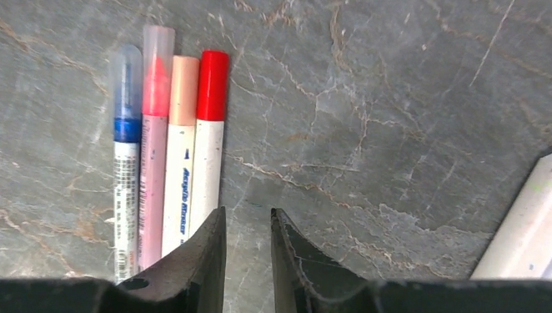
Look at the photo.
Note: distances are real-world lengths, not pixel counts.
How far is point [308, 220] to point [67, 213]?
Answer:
0.124 metres
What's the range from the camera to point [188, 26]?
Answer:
0.164 metres
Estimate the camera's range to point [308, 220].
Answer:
0.178 metres
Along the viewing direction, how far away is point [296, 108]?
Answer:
0.169 metres
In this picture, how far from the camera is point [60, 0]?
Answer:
0.162 metres
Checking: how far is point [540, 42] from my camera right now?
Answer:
0.165 metres
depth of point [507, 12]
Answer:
0.163 metres
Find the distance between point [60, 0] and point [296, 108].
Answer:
0.119 metres
